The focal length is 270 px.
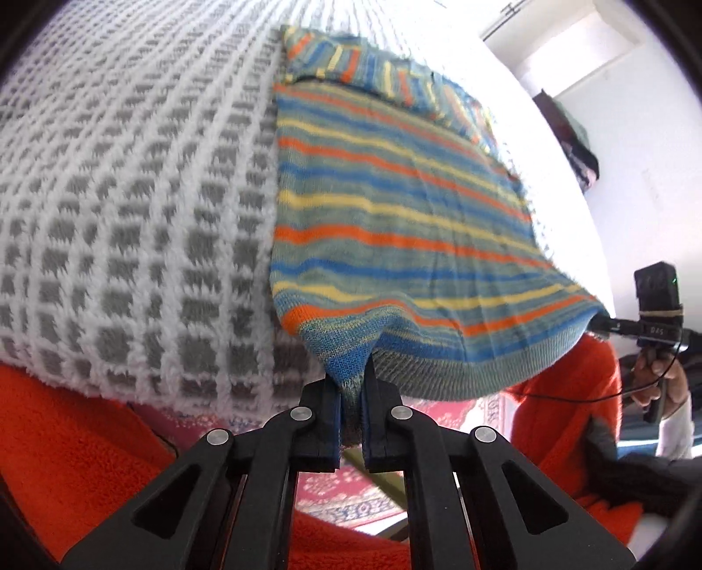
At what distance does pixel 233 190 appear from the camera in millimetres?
169

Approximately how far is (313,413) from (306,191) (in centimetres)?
15.5

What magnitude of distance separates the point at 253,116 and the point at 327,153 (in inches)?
3.20

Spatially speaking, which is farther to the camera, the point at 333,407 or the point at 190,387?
the point at 190,387

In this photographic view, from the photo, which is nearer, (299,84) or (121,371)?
(121,371)

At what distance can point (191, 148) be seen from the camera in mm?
164

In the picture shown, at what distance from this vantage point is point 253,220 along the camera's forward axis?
0.555 ft

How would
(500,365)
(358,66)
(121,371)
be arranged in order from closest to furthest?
(121,371) < (500,365) < (358,66)

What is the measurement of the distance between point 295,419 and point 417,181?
23.0cm

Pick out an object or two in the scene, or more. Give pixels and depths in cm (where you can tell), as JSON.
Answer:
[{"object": "orange fleece", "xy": [88, 461]}, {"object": "patterned red rug", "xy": [342, 496]}, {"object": "small knitted garment", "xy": [395, 211], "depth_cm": 21.0}]

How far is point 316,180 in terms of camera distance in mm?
189

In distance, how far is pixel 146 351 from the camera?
12.8 centimetres

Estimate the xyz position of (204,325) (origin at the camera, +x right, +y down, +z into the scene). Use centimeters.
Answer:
(-8.5, 2.2, 14.5)

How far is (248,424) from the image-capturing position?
14.4 cm

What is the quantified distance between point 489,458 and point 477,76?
0.783 metres

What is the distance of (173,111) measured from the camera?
6.45 inches

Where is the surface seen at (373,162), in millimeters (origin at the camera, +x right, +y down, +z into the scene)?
(23, -111, 218)

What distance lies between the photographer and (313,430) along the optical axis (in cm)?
6.9
